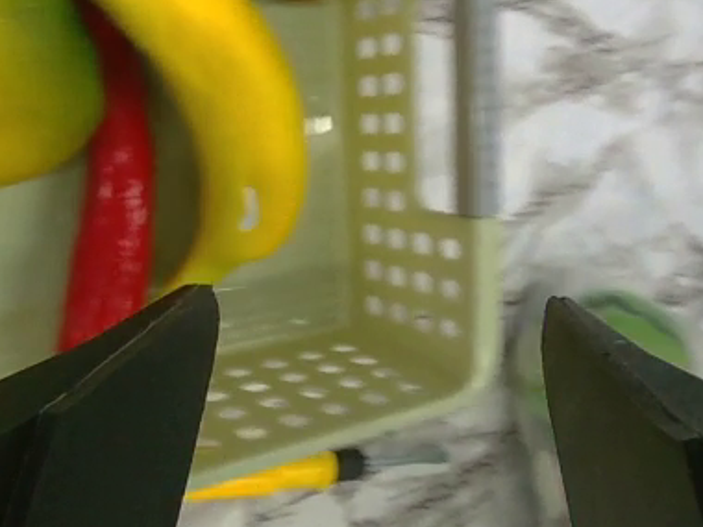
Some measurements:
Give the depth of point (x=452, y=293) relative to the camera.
25.7 centimeters or so.
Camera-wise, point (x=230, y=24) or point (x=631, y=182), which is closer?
Point (x=230, y=24) is closest.
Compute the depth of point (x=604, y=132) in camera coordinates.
It's roughly 38.6 centimeters from the lens.
